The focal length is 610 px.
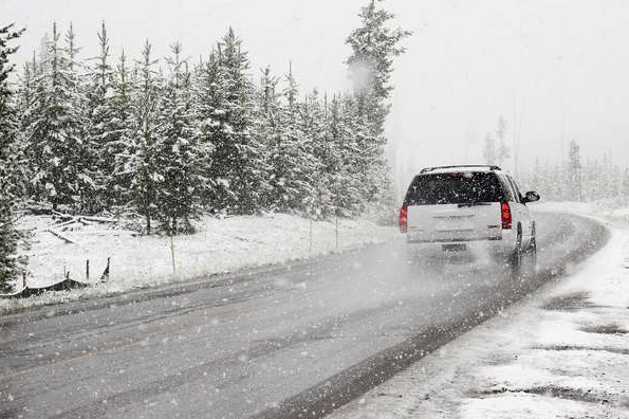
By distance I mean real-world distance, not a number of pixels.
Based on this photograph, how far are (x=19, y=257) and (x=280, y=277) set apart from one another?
23.3 feet

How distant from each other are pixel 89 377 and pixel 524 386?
384 centimetres

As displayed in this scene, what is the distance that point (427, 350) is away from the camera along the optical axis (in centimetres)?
643

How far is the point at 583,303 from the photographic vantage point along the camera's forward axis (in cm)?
910

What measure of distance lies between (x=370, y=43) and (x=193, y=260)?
104 feet

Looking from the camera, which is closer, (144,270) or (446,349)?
(446,349)

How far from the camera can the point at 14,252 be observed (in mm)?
15204

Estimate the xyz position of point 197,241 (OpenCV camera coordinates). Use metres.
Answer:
(-4.86, 1.33, 25.28)

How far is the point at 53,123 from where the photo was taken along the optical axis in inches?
1178

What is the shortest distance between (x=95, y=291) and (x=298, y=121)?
27317 mm

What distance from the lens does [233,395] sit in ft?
16.4

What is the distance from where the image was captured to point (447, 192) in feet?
41.7

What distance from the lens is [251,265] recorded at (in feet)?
55.2

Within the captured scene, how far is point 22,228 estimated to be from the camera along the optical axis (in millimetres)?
26201

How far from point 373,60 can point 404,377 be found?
44.6 m

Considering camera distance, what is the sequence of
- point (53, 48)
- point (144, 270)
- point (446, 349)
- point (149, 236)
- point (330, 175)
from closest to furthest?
point (446, 349) → point (144, 270) → point (149, 236) → point (53, 48) → point (330, 175)

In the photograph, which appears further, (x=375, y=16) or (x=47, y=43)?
(x=375, y=16)

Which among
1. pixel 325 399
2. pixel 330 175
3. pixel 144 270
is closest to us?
pixel 325 399

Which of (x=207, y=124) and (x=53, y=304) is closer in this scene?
(x=53, y=304)

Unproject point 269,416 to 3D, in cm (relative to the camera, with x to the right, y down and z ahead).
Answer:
(-34, 153, 454)

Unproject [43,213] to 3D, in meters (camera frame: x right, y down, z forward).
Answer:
(-13.43, 0.18, 30.33)

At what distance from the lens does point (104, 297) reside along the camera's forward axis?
11.4 m

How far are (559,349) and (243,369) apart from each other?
324 centimetres
